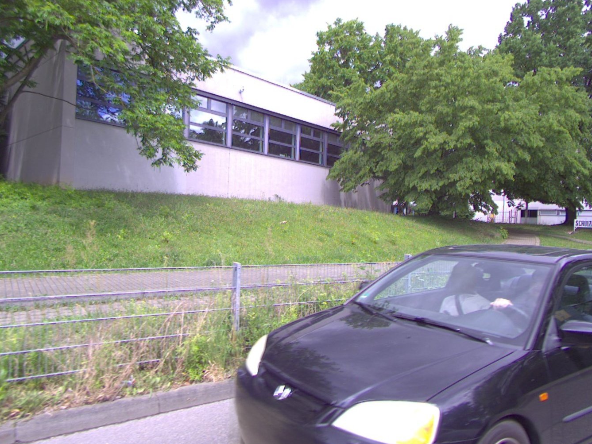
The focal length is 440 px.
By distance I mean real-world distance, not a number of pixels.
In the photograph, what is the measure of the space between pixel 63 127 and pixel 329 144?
80.3ft

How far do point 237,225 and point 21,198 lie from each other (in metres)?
6.65

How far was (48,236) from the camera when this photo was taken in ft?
33.1

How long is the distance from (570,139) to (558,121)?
3.89 meters

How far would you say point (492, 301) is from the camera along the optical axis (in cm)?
414

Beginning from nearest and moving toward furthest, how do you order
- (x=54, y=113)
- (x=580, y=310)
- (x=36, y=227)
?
(x=580, y=310) < (x=36, y=227) < (x=54, y=113)

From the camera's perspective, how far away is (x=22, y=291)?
256 inches

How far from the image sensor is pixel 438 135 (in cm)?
2283

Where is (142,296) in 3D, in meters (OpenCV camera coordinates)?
(-2.64, 1.23, 7.31)

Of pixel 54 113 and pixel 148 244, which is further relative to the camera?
pixel 54 113

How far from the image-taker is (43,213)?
11.2 meters

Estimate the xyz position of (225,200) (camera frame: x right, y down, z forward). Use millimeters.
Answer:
(-2978, -879, 18070)

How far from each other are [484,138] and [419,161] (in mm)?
3217

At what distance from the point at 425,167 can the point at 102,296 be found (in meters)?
20.3

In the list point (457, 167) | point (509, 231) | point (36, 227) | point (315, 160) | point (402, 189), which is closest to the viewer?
point (36, 227)

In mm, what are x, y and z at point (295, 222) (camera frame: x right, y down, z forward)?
(-53, 38, 16332)

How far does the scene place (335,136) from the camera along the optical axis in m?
33.3

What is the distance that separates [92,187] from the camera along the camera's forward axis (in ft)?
51.8

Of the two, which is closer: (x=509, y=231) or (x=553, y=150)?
(x=553, y=150)

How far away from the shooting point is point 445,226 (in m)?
24.2

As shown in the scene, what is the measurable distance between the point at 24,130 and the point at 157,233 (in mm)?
14366

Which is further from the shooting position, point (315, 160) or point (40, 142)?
point (315, 160)

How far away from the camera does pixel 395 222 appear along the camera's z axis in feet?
70.0
